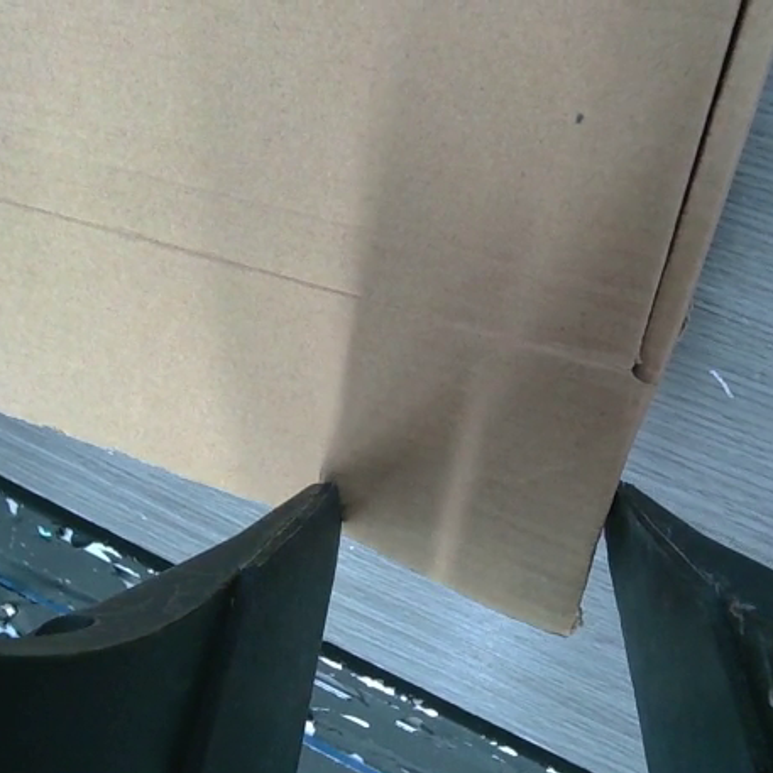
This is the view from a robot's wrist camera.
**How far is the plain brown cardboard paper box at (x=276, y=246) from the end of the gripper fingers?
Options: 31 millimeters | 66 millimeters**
66 millimeters

